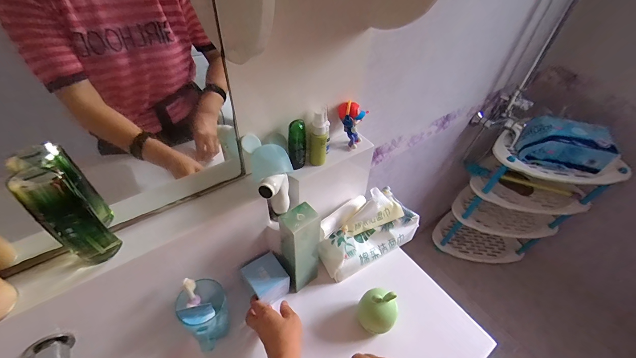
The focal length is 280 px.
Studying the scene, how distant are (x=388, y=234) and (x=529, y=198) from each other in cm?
106.7

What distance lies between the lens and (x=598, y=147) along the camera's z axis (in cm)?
105.1

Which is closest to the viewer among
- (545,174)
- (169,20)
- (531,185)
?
(169,20)

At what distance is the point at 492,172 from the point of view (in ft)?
4.119

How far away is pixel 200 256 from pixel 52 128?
1.774 m

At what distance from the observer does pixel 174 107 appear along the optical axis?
780mm

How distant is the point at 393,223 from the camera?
0.574 m

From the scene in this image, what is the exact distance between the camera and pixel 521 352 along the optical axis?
140.3 centimetres

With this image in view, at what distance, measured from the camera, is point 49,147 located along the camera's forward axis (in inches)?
12.02

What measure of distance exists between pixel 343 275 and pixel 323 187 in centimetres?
18.1

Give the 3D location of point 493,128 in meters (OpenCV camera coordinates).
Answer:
(0.654, -0.189, 1.053)

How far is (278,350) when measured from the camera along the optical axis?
384 mm

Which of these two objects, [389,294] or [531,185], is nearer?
[389,294]

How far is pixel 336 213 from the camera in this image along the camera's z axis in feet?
1.777

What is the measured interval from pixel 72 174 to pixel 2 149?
175.8 cm

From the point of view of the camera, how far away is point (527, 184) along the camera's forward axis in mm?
1245

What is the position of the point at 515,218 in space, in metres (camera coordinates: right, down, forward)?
(0.948, 0.190, 1.356)

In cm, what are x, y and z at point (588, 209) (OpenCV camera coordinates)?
(117.4, 13.4, 122.3)

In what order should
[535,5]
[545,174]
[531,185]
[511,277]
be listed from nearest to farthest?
1. [535,5]
2. [545,174]
3. [531,185]
4. [511,277]

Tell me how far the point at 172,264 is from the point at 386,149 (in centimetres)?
56.2

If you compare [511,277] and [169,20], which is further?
[511,277]

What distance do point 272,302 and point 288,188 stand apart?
0.219 metres

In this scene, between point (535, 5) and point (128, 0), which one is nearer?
point (128, 0)
